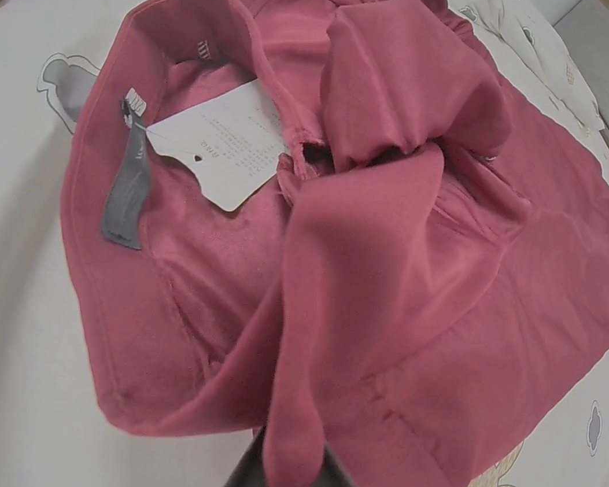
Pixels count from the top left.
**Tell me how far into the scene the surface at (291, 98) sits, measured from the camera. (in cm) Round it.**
Approx. 13 cm.

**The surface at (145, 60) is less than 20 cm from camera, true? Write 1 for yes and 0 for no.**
1

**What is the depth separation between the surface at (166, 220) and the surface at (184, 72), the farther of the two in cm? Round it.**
Approx. 3 cm.

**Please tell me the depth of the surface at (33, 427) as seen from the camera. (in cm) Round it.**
Approx. 6 cm.

